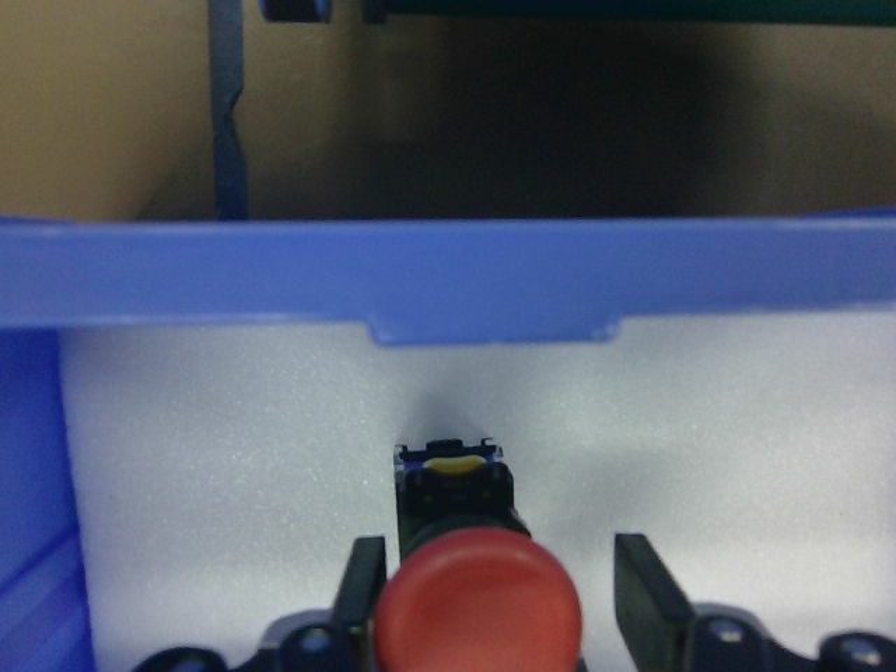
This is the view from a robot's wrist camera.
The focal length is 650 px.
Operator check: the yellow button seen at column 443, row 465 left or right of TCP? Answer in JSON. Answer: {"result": "left"}
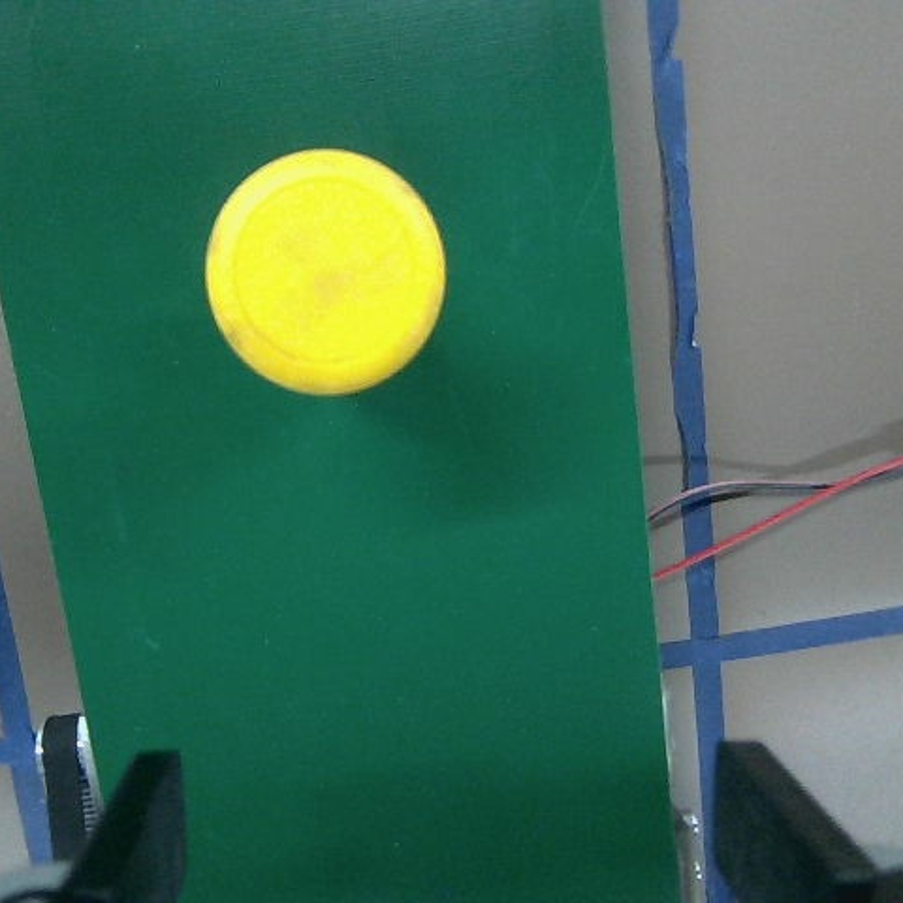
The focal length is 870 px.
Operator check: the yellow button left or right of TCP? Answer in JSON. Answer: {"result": "left"}
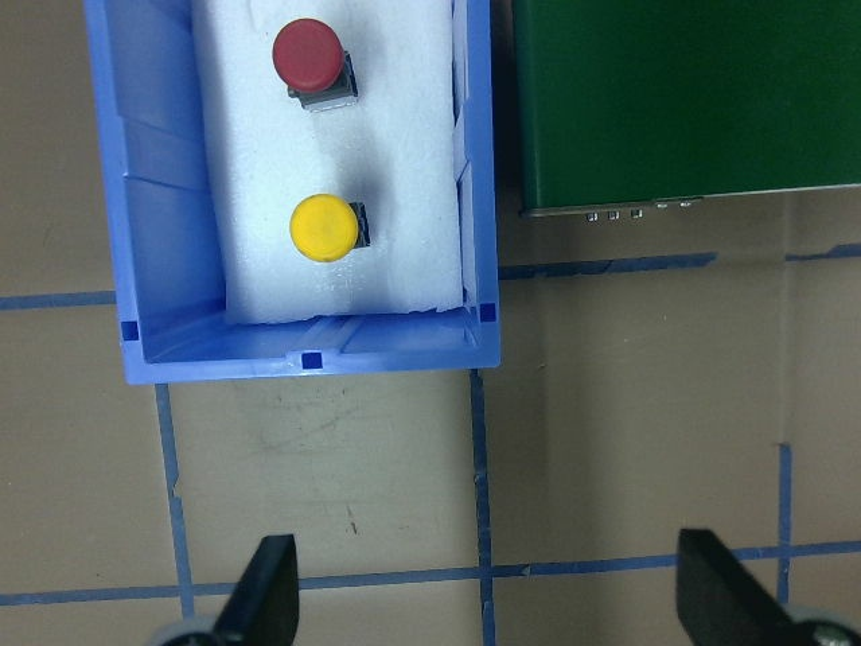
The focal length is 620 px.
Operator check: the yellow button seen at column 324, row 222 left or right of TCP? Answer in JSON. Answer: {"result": "left"}
